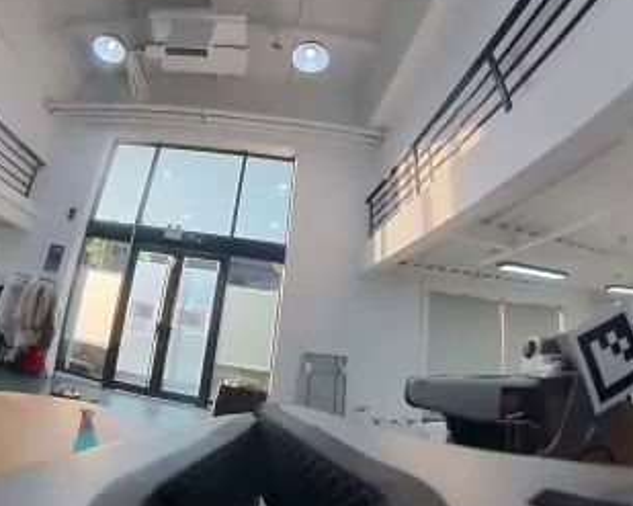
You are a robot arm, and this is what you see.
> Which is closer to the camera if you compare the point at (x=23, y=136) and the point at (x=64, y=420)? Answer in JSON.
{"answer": "point at (x=64, y=420)"}
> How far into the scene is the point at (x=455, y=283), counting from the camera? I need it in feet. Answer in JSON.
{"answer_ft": 16.6}
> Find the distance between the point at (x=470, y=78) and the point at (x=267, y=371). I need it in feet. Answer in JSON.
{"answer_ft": 14.0}
